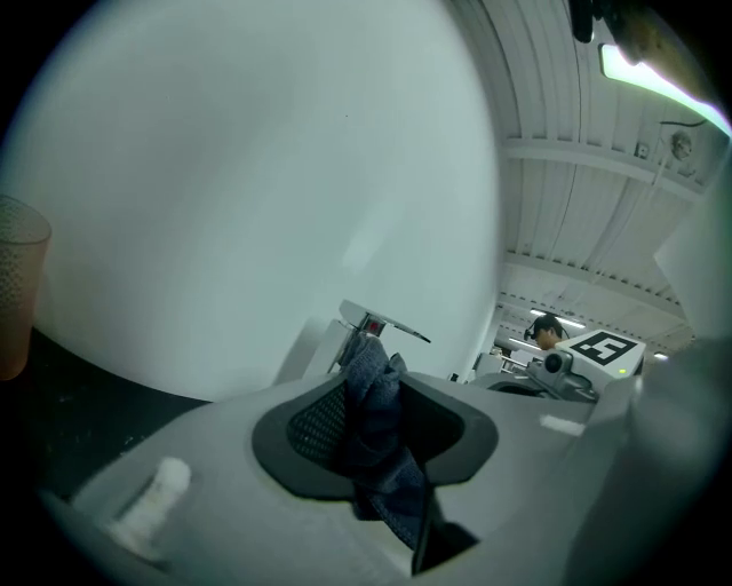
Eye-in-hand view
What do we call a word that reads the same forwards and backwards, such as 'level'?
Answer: It is called a palindrome.
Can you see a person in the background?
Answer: Yes, on the right.
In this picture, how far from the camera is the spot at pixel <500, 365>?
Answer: 113.9 in.
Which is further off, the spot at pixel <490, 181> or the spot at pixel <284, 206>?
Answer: The spot at pixel <490, 181>.
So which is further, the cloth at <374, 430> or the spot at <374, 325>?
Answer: The spot at <374, 325>.
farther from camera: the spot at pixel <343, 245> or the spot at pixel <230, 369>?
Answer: The spot at pixel <343, 245>.
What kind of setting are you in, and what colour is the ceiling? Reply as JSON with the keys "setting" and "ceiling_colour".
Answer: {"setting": "indoors", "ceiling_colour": "white"}
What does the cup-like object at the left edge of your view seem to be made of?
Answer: It seems to be made of translucent, textured plastic.
